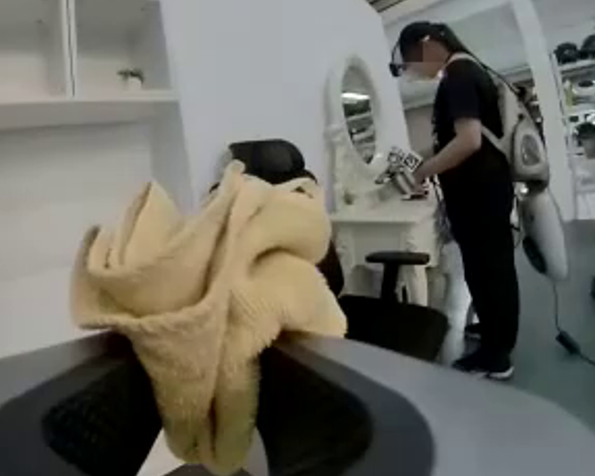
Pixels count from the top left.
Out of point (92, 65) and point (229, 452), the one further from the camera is point (92, 65).
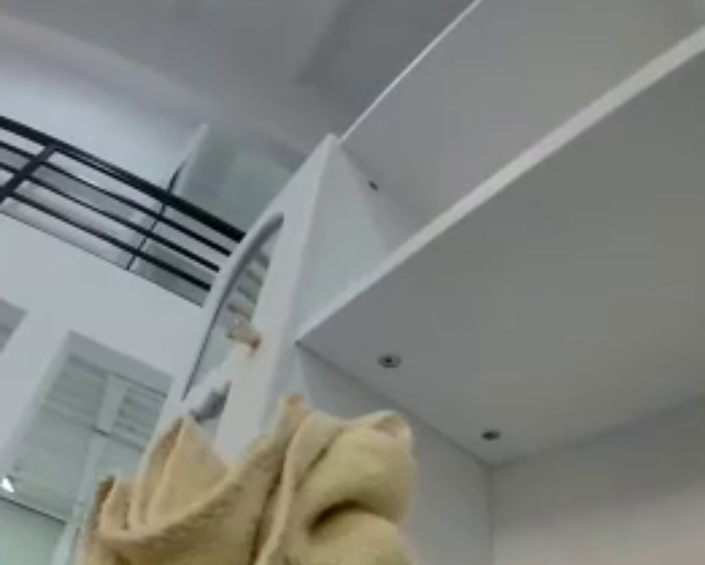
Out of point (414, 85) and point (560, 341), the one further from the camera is point (414, 85).
